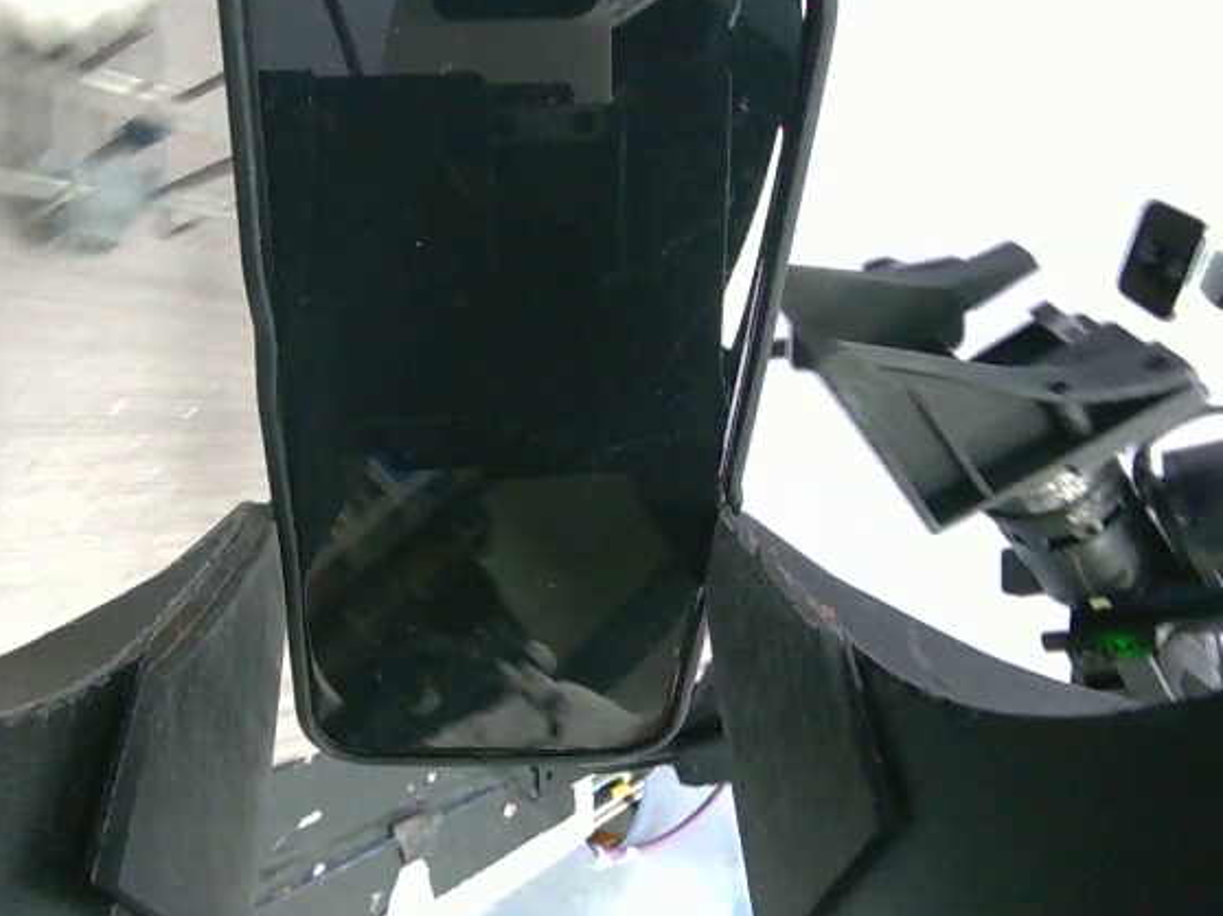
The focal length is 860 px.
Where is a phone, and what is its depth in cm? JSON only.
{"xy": [518, 117], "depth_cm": 11.0}
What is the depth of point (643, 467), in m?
0.137
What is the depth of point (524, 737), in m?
0.164
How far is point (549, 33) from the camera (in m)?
0.105
